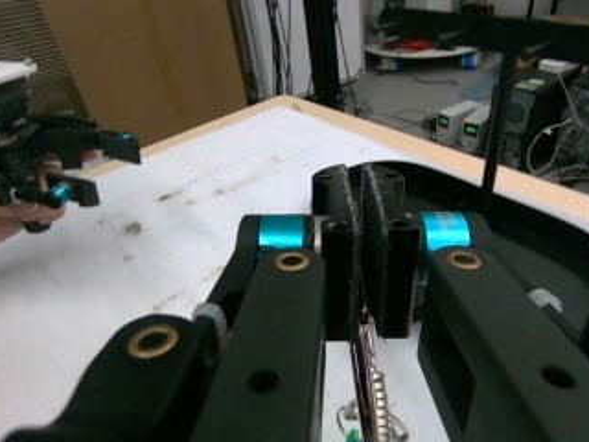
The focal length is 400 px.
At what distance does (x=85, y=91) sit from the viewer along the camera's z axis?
173.5 cm

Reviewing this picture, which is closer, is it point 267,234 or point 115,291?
point 267,234

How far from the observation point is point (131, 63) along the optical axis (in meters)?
1.75

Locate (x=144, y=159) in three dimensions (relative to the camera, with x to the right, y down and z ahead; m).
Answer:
(-0.229, -0.095, 0.629)

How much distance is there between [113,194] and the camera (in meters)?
0.55

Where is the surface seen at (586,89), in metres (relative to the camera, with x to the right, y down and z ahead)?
(1.056, -0.478, 1.368)

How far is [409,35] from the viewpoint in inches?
13.51

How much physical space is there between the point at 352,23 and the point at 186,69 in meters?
1.02

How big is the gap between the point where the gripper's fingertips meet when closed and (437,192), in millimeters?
356

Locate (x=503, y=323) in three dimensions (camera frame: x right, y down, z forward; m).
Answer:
(0.030, 0.014, 0.055)

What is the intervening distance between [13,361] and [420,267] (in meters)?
0.39

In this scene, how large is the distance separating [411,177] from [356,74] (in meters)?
2.16

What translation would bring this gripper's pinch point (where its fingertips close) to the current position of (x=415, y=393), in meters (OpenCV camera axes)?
(0.066, 0.111, 0.156)

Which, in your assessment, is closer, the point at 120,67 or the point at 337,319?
the point at 337,319

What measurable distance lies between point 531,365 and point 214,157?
58.4 cm

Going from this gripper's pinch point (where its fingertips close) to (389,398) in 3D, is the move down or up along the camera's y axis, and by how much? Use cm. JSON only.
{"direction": "down", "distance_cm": 11.4}

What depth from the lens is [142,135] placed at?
1.92m

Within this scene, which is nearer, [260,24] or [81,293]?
[81,293]

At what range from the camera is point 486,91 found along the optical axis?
2.26 metres

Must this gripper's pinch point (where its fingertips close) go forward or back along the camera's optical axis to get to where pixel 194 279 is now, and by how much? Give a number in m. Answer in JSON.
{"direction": "forward", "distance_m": 0.284}

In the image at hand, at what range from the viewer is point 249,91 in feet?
7.08

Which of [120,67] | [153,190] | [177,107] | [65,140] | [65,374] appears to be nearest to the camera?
[65,374]

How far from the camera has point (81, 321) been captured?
373 millimetres

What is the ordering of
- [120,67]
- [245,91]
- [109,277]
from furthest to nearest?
[245,91] → [120,67] → [109,277]

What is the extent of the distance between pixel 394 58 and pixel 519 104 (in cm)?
153.6

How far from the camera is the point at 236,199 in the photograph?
0.50 metres

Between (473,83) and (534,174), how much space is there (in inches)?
42.94
